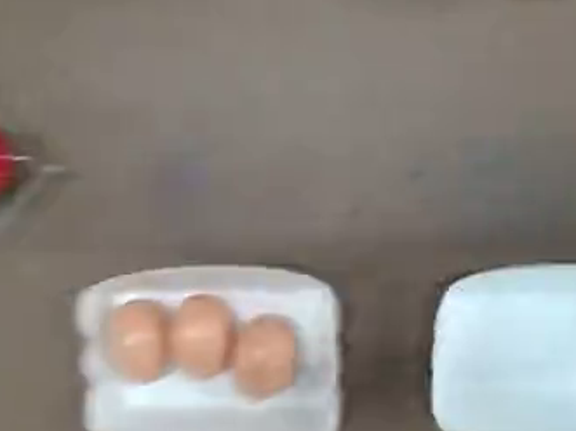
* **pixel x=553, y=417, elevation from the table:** 1.1 inches.
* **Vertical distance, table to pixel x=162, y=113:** 0.0 inches.
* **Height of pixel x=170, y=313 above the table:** 0.6 inches.
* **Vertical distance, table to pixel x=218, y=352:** 1.2 inches.
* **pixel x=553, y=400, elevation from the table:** 1.0 inches.
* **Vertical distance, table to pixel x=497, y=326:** 0.9 inches.
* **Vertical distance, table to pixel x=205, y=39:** 0.0 inches.
